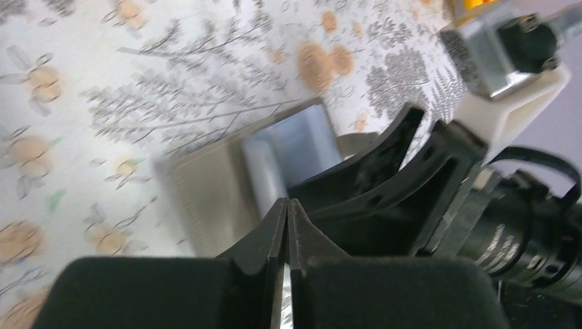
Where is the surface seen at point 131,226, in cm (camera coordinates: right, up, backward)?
(-9.1, -3.3, -16.6)

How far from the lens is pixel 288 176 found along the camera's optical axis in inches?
9.16

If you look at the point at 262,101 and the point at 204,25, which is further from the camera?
the point at 262,101

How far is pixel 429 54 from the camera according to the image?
0.424 m

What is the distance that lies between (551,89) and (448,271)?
138mm

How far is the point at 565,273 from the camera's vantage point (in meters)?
0.148

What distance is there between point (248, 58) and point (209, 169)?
90 millimetres

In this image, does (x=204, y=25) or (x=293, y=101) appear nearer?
(x=204, y=25)

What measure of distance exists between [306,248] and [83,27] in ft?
0.554

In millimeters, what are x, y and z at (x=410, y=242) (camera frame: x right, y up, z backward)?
(56, -36, -140)

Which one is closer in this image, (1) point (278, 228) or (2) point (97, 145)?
(1) point (278, 228)

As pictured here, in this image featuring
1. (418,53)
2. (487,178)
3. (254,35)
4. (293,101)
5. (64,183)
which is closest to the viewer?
(487,178)

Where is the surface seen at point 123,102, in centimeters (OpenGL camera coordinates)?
(-9.7, 3.7, -16.7)

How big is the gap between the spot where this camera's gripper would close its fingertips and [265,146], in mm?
70

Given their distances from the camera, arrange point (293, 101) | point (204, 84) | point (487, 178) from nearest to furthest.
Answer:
point (487, 178) → point (204, 84) → point (293, 101)

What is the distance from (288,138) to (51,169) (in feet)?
0.486

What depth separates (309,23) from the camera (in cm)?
26.7

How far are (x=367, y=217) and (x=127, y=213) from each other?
0.132 metres

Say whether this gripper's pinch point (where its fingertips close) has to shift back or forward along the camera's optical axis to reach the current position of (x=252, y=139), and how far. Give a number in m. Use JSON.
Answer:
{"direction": "forward", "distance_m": 0.062}

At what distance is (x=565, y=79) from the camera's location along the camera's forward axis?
0.406 feet

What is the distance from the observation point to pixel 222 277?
1.27 inches

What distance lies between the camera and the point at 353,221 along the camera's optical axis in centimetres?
15.1

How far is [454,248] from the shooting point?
0.471ft

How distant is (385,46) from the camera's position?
348 millimetres

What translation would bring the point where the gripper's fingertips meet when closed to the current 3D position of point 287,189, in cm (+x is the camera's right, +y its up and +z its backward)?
(-0.2, 0.2, -7.4)

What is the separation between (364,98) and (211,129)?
18.0 cm

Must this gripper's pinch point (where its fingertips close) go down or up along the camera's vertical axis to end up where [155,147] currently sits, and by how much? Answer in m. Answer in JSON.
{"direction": "up", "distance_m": 0.031}
